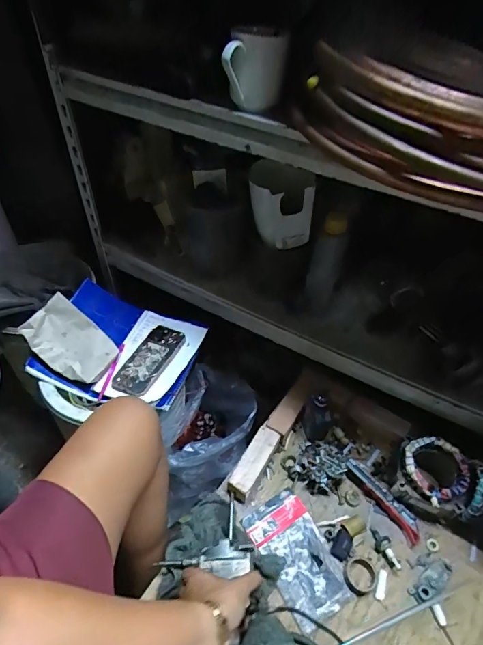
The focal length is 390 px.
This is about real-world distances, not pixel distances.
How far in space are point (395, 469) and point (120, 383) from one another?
517 millimetres

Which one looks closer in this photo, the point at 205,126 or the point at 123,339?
the point at 205,126

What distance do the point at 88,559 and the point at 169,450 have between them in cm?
37.3

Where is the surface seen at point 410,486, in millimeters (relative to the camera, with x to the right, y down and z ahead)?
(271, 264, 631)

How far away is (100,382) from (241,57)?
0.602m

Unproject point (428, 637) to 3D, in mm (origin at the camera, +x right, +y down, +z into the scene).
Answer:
(257, 434, 541)

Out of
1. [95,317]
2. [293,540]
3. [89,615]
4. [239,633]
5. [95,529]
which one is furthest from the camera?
[95,317]

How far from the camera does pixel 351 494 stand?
0.670 meters

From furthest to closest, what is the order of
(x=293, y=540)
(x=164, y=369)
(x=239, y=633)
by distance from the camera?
(x=164, y=369) > (x=293, y=540) > (x=239, y=633)

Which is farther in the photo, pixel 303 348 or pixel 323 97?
pixel 303 348

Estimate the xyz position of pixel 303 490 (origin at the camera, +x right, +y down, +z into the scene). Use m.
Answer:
(0.106, 0.288, 0.674)

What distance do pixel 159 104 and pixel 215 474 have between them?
0.712 m

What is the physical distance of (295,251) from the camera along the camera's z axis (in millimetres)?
780

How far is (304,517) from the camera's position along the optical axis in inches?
25.05

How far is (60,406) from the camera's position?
729 mm

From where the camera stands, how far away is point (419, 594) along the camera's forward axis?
0.571m

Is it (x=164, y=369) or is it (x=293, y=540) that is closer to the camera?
(x=293, y=540)

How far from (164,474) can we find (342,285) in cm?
47.6

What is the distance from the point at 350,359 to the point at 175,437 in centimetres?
40.1

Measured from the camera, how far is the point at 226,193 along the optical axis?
0.864 meters

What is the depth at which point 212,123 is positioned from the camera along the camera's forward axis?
55.5 cm

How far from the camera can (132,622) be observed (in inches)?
12.62

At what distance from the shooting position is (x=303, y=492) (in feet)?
2.205
